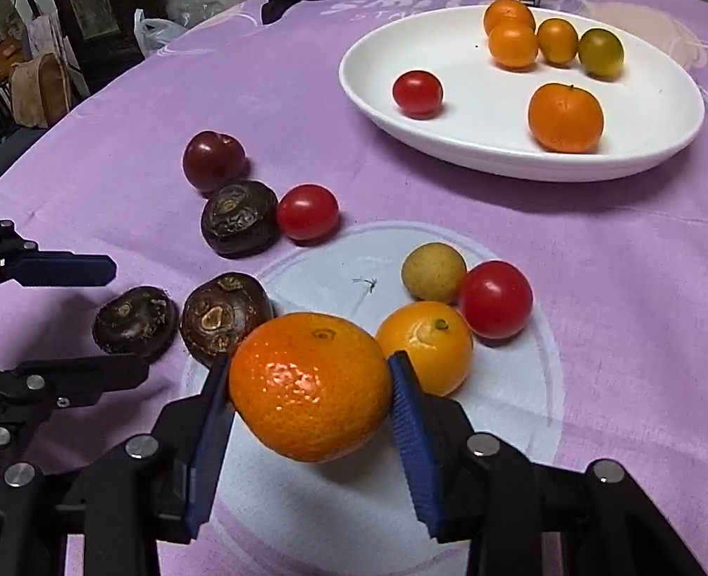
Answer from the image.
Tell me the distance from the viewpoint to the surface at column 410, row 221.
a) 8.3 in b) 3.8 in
a

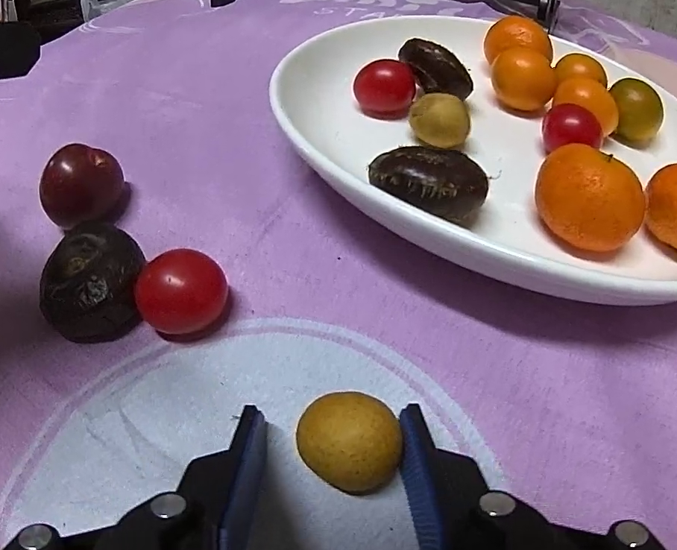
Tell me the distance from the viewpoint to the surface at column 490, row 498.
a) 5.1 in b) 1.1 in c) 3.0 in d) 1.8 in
c

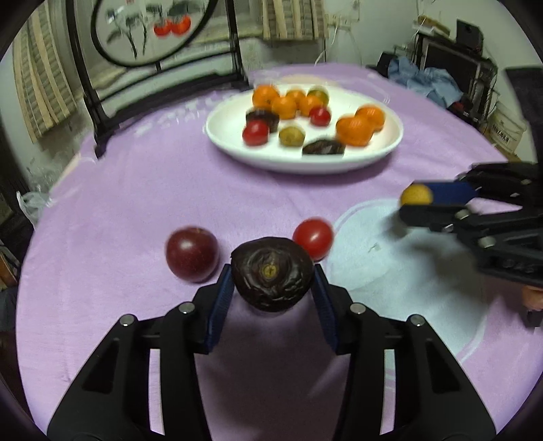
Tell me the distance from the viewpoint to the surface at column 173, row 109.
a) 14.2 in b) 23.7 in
a

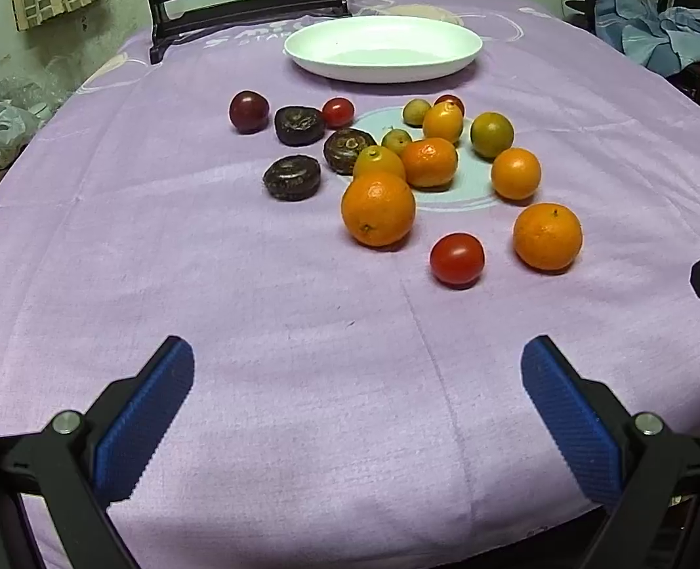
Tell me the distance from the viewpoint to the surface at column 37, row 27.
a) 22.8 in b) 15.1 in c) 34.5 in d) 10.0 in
c

